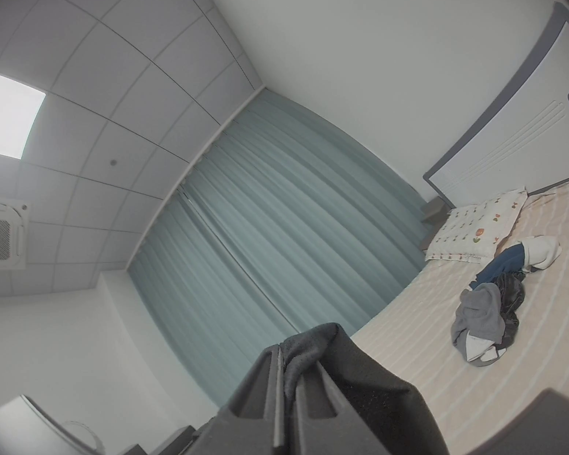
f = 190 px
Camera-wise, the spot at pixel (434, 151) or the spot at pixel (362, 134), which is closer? spot at pixel (434, 151)
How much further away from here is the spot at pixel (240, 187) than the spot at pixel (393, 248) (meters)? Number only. 0.49
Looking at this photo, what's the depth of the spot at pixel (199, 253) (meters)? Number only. 2.06
